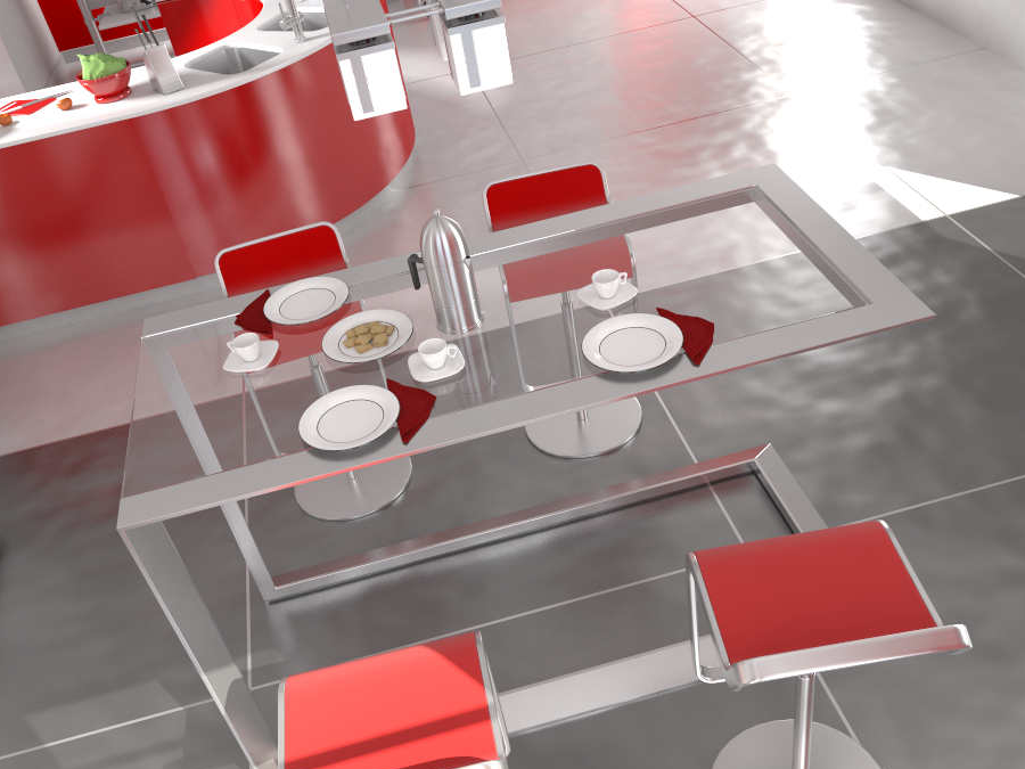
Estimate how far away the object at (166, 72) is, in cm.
426.3
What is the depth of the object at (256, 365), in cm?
234.3
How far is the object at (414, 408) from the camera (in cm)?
210.9
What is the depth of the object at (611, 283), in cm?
229.7
